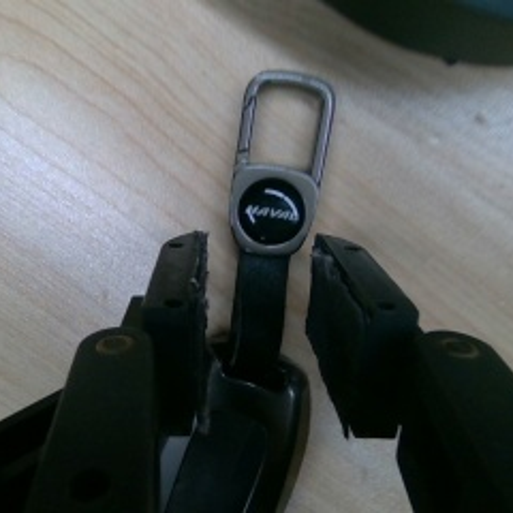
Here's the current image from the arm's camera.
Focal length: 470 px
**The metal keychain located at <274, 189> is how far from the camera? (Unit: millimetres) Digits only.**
91

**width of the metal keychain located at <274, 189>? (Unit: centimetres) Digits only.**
2.1

